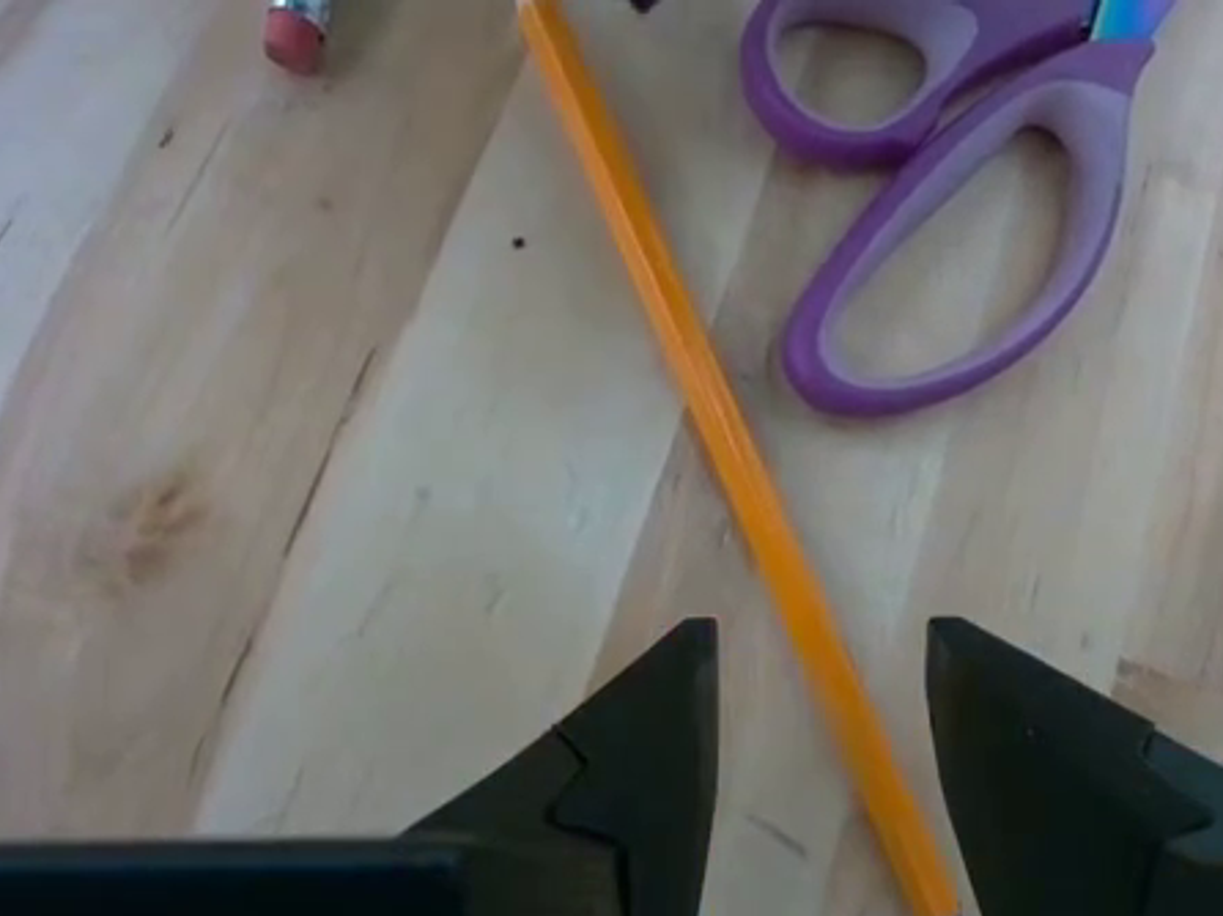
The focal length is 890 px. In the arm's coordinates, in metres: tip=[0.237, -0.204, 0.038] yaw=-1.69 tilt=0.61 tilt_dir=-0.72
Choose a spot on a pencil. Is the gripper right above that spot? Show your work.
Pencil: at (807, 615)
Where the gripper would land: (729, 652)
Gap right in the image ≈ 0.011 m
Gap up in the image ≈ 0.005 m
Image right, in the arm's axes = (cos(yaw), sin(yaw)) = (cos(-1.69), sin(-1.69)) = (-0.119, -0.993)
Image up, in the arm's axes = (-sin(yaw), cos(yaw)) = (0.993, -0.119)
Move = gap right × image right + gap up × image up = 0.011 × (-0.119, -0.993) + 0.005 × (0.993, -0.119) = (0.004, -0.012) m
Target = tip + move = (0.237, -0.204) + (0.004, -0.012) = (0.241, -0.216) m
Length of the move = √(0.004² + (-0.012)²) = 0.013 m
Lined up (within 0.02 m)? 0.013 < 0.02, so yes
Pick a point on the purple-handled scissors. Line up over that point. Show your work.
Purple-handled scissors: at (1076, 42)
Where the gripper would land: (729, 652)
Gap right in the image ≈ 0.067 m
Gap up in the image ≈ 0.115 m
Image right, in the arm's axes = (cos(yaw), sin(yaw)) = (cos(-1.69), sin(-1.69)) = (-0.119, -0.993)
Image up, in the arm's axes = (-sin(yaw), cos(yaw)) = (0.993, -0.119)
Move = gap right × image right + gap up × image up = 0.067 × (-0.119, -0.993) + 0.115 × (0.993, -0.119) = (0.106, -0.080) m
Target = tip + move = (0.237, -0.204) + (0.106, -0.080) = (0.343, -0.284) m
Length of the move = √(0.106² + (-0.080)²) = 0.133 m
Lined up to begin with (within 0.02 m)? 0.133 ≥ 0.02, so no
